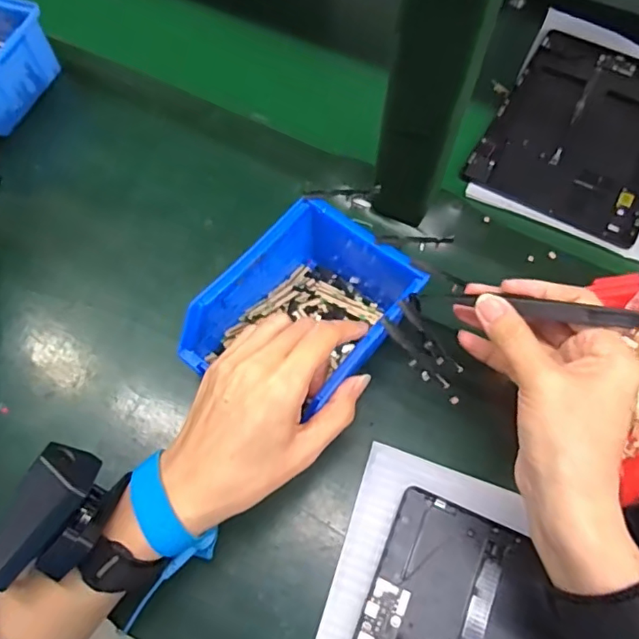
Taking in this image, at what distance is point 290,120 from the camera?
42.22 inches

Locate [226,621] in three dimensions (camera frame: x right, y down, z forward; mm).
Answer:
(-57, 184, 325)

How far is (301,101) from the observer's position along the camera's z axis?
40.81 inches

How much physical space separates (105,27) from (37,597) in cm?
110.8

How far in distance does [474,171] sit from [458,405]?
0.22 m

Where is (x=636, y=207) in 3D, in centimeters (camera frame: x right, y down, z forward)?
(27.3, -9.7, 46.6)

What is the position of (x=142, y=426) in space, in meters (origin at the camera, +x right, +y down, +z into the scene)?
(-0.127, 0.076, 0.381)

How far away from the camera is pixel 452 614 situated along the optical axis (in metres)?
0.33

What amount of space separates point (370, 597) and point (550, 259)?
0.941 feet

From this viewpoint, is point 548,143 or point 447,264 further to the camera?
point 548,143

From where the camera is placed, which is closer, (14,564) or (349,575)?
(14,564)

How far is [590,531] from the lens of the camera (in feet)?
0.81

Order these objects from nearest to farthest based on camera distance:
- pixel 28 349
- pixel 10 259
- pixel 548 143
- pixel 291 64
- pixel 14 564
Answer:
pixel 14 564, pixel 28 349, pixel 10 259, pixel 548 143, pixel 291 64

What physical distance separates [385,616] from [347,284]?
225mm

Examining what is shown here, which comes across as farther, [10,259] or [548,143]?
[548,143]

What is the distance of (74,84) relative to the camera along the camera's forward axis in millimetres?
530

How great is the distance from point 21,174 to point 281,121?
697 mm

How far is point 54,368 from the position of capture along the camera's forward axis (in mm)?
389

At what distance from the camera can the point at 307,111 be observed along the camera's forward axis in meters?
1.04

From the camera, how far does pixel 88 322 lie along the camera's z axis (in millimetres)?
404

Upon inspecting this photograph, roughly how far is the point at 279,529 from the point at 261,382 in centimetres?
12.2

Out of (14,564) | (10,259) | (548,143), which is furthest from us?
(548,143)

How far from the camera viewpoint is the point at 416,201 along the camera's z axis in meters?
0.41
